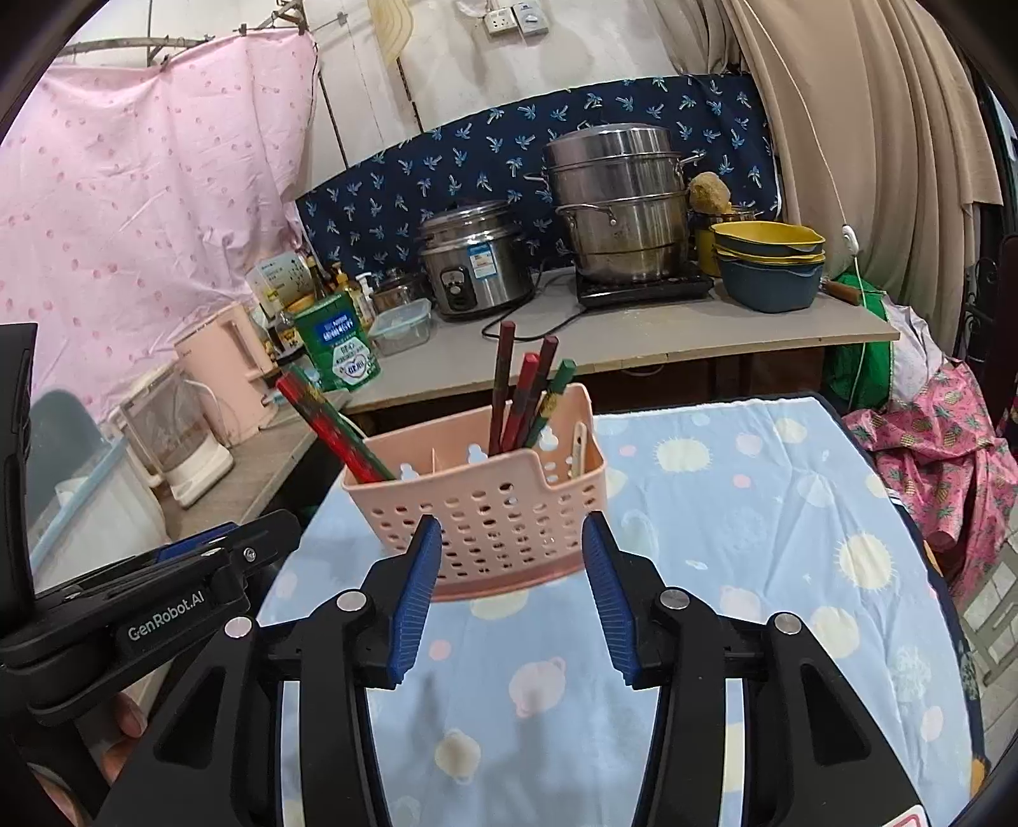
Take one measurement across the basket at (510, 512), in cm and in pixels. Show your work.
True size ≈ 17.7 cm
Edges: (373, 530), (605, 471)
Apparent size = √((605 - 373)² + (530 - 471)²) = 239 px
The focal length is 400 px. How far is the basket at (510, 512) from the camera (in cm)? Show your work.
Distance = focal length · true size / apparent size = 400 · 17.7 / 239 = 29.6 cm
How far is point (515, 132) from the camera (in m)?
0.841
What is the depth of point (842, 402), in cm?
65.4
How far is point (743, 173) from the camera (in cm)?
72.6
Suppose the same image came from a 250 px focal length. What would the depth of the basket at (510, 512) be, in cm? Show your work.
Distance = focal length · true size / apparent size = 250 · 17.7 / 239 = 18.5 cm
